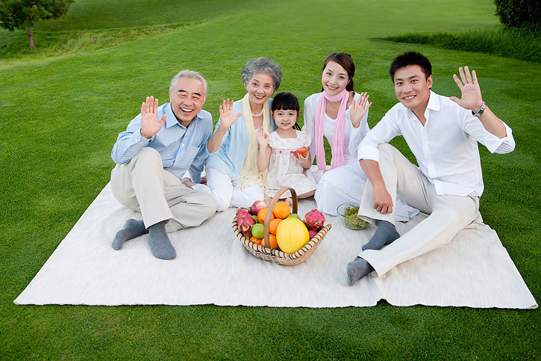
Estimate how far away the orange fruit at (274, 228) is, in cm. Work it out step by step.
Endpoints: (277, 218), (270, 234)
Actual span ≈ 11.4 cm
Span in the image = √((277 - 270)² + (234 - 218)²) = 17 px
Focal length ≈ 460 px
Distance = focal length · actual span / span in the image = 460 · 11.4 / 17 = 308.5 cm
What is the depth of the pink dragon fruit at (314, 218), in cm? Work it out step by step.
Endpoints: (315, 209), (315, 230)
Actual span ≈ 14.7 cm
Span in the image = 230 - 209 = 21 px
Distance = focal length · actual span / span in the image = 460 · 14.7 / 21 = 322.0 cm
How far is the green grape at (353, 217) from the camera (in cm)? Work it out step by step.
Endpoints: (344, 223), (368, 223)
Actual span ≈ 19.1 cm
Span in the image = 368 - 344 = 24 px
Distance = focal length · actual span / span in the image = 460 · 19.1 / 24 = 366.1 cm
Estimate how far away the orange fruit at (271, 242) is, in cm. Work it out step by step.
Endpoints: (260, 242), (276, 242)
Actual span ≈ 10.9 cm
Span in the image = 276 - 260 = 16 px
Distance = focal length · actual span / span in the image = 460 · 10.9 / 16 = 313.4 cm
